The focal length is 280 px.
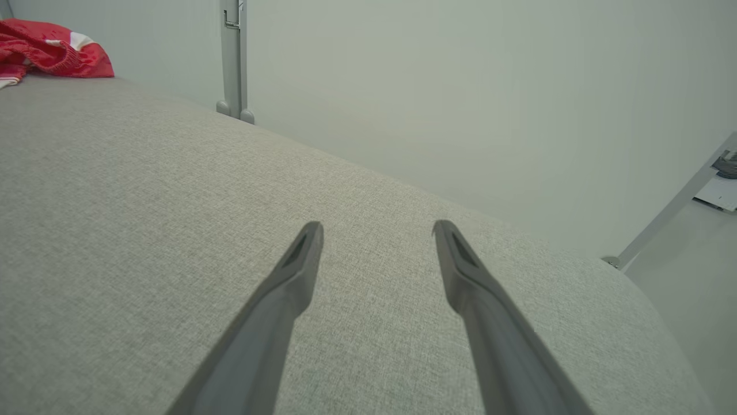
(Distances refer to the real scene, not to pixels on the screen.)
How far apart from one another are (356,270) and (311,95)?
53.3cm

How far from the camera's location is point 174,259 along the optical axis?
6.77 inches

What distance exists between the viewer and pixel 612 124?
17.91 inches

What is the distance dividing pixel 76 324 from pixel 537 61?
1.970 ft

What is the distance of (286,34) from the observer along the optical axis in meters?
0.589

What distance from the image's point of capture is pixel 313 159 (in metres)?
0.322

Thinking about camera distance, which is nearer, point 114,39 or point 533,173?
point 533,173

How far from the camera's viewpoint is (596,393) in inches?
6.62

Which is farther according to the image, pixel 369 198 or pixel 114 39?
pixel 114 39

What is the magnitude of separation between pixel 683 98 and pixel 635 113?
0.061 m

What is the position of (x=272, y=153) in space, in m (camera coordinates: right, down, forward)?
(-0.106, -0.058, 0.315)

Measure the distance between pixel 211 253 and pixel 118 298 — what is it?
0.050m

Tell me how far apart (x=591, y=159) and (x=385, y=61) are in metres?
0.408

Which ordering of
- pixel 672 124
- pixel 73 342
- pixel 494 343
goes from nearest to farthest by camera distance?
pixel 494 343
pixel 73 342
pixel 672 124

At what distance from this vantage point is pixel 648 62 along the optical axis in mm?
403

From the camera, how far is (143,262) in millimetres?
165

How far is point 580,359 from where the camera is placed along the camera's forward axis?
187mm

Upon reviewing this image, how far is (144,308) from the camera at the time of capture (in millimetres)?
146

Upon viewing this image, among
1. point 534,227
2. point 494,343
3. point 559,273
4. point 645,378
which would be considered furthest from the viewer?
point 534,227

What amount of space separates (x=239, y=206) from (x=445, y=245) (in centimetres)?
18.3

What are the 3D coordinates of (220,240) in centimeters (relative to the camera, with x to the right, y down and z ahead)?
(-10.0, 2.3, 19.2)

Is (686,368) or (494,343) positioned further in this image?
(686,368)

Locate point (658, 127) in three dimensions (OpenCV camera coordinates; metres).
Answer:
(0.456, -0.124, 0.432)
